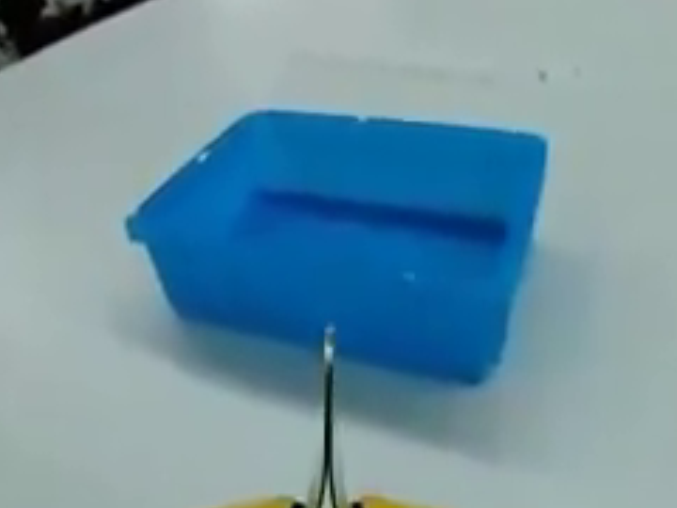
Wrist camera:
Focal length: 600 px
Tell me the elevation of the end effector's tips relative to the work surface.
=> 7 centimeters.
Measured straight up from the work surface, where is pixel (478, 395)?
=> 0 centimeters.
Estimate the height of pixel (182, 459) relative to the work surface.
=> 0 centimeters.
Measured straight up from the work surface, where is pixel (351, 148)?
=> 4 centimeters.
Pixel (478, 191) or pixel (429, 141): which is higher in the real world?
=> Pixel (429, 141).
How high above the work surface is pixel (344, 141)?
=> 4 centimeters.
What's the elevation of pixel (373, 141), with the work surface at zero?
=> 4 centimeters.
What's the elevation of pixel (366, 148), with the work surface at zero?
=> 4 centimeters.
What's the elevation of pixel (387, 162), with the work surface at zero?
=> 3 centimeters.
